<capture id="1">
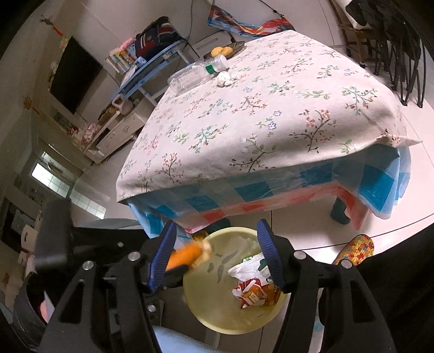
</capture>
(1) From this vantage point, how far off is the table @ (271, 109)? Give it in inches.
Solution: About 6.8 inches.
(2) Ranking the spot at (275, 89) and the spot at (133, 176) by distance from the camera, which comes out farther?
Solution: The spot at (133, 176).
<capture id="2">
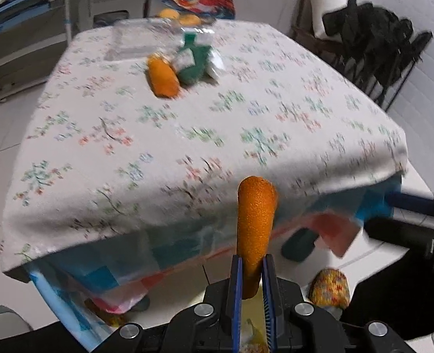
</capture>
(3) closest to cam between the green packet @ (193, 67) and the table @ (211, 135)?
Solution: The table.
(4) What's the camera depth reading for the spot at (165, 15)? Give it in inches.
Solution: About 17.3 inches.
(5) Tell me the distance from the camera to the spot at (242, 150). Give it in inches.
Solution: About 8.1 inches.
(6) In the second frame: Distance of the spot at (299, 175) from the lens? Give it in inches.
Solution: About 8.6 inches.
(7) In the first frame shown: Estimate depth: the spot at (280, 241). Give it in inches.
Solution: About 3.4 inches.
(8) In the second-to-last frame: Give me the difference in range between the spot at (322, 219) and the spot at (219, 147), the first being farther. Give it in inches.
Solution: About 9.7 inches.
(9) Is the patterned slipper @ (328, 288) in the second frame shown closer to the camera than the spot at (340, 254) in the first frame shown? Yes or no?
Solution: No.
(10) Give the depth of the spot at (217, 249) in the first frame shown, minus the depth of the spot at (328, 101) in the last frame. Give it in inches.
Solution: 2.8 inches.
